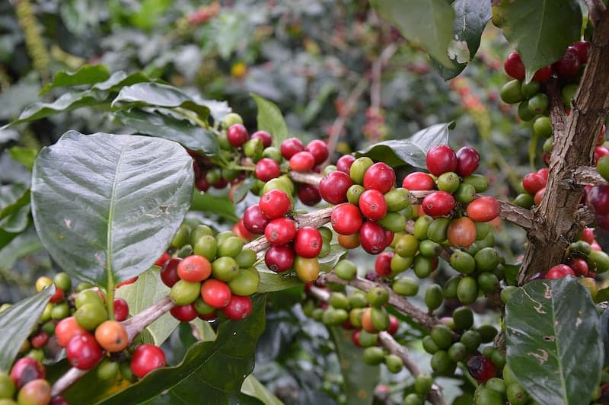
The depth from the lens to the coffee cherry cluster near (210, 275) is 0.318 metres.
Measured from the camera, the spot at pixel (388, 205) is 0.338 metres away.
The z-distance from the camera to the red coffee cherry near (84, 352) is 0.282 metres.
